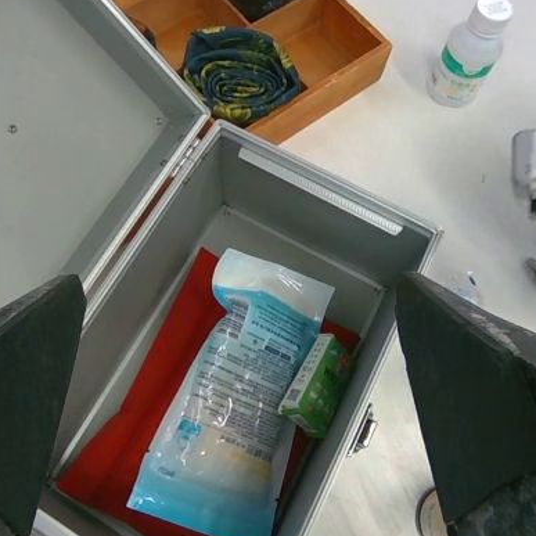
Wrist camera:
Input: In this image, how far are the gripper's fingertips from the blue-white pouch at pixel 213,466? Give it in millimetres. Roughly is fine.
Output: The gap from the gripper tips to the blue-white pouch at pixel 213,466 is around 215 mm.
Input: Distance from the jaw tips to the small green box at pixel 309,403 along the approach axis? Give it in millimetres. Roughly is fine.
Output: The forward distance from the fingertips along the gripper's axis to the small green box at pixel 309,403 is 44 mm.
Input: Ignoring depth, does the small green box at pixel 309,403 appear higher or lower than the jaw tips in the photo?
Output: The small green box at pixel 309,403 is lower in the photo.
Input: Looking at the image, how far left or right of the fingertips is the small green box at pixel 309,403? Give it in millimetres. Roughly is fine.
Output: In the left-right direction, the small green box at pixel 309,403 is displaced from the claw by 43 mm right.
